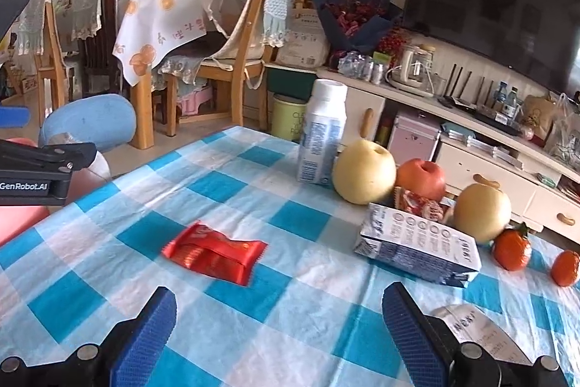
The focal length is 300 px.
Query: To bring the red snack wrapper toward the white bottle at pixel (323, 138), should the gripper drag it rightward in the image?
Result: Yes.
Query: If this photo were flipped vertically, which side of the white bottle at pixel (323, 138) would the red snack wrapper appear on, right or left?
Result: Left.
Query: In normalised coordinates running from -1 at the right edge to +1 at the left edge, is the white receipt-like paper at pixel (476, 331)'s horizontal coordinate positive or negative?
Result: Negative.
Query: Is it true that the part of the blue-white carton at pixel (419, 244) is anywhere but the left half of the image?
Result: Yes.
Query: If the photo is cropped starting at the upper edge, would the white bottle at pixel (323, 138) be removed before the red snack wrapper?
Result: Yes.
